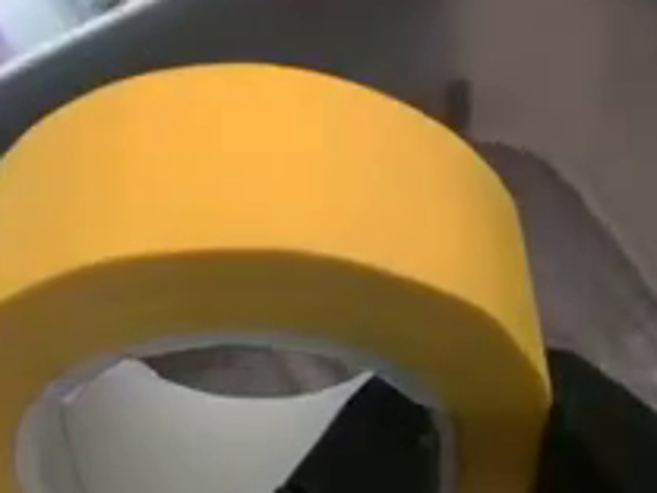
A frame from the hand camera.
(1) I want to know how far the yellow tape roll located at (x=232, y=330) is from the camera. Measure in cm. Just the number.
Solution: 8.0
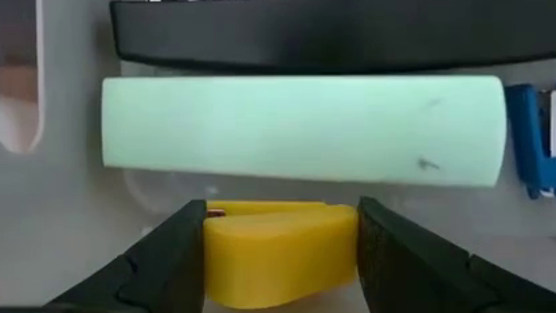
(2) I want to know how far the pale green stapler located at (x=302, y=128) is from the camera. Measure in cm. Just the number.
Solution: 11.7
